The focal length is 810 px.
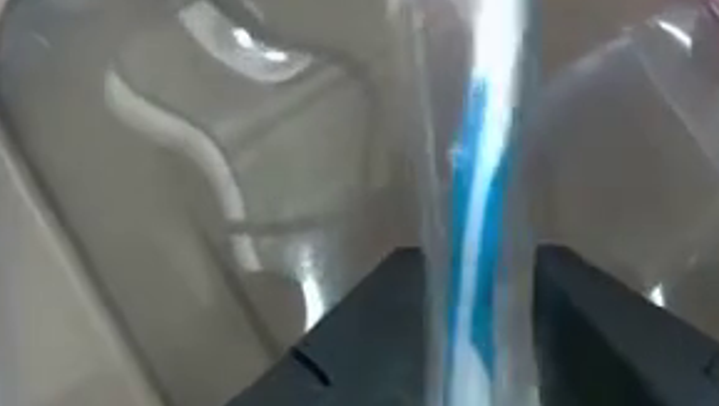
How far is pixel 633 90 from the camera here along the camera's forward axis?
0.448 ft

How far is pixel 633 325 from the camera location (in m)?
0.08

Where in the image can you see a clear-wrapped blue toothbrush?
(471, 183)

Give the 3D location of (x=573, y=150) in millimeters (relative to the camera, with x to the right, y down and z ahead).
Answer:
(37, -9, 137)

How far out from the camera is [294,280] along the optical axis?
144 millimetres

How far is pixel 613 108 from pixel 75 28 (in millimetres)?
97

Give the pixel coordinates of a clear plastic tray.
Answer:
(250, 183)

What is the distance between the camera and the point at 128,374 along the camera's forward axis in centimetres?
14.5

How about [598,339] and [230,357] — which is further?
[230,357]

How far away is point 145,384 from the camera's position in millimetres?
145

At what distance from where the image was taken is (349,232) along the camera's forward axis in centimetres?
14.2

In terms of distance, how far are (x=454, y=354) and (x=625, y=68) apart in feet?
0.19

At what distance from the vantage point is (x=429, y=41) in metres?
0.14

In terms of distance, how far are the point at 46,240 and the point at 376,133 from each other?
0.201ft

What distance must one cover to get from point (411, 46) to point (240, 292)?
0.05 metres

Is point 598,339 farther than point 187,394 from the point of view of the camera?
No

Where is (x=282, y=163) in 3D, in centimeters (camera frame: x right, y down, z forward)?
(-1.3, -0.7, 14.4)

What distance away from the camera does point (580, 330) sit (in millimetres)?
82
